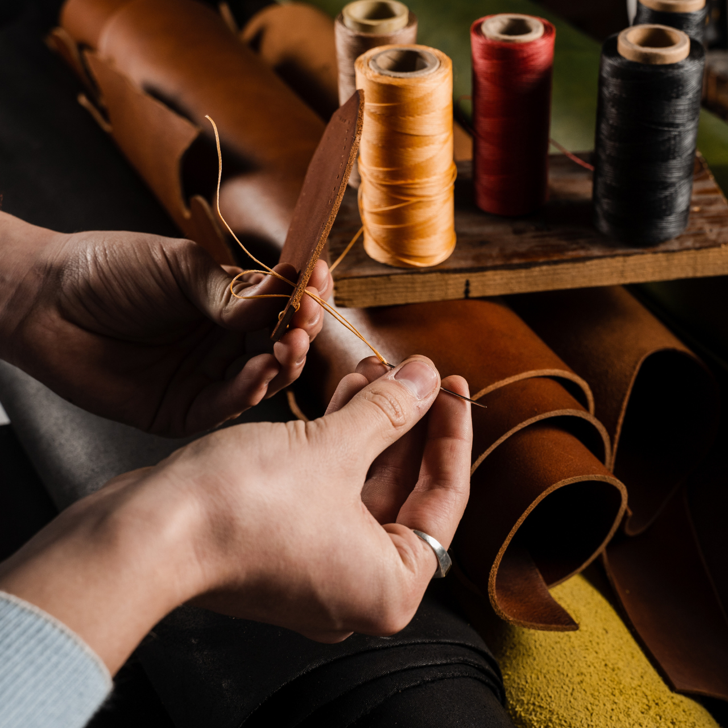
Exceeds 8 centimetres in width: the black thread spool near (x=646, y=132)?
no
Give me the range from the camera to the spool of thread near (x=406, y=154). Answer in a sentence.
The spool of thread near (x=406, y=154) appears at a camera distance of 43.0 centimetres.
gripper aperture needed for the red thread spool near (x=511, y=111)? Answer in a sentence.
For the red thread spool near (x=511, y=111), the width is 3.4 centimetres.
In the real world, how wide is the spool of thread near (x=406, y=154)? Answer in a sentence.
The width across the spool of thread near (x=406, y=154) works out to 3.8 centimetres.
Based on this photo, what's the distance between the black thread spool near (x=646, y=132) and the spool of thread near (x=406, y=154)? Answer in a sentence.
Measured point to point, the black thread spool near (x=646, y=132) and the spool of thread near (x=406, y=154) are 9.8 centimetres apart.
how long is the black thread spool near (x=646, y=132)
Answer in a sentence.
The physical length of the black thread spool near (x=646, y=132) comes to roughly 9.0 centimetres.
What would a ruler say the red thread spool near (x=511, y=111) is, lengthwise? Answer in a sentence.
The estimated length of the red thread spool near (x=511, y=111) is 8.7 centimetres.
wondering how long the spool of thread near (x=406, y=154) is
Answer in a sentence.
The span of the spool of thread near (x=406, y=154) along its longest direction is 9.1 centimetres.
